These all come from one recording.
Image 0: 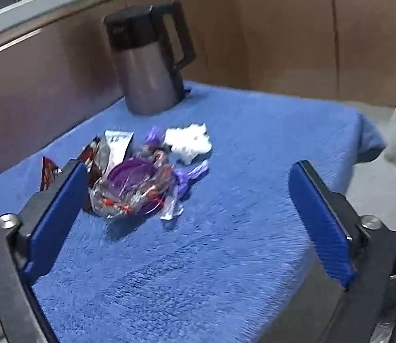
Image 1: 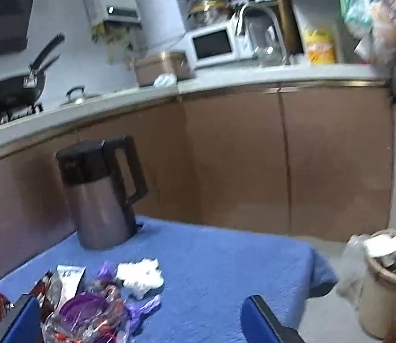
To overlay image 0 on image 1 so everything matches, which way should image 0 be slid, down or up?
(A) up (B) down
B

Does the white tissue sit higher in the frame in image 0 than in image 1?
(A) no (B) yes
B

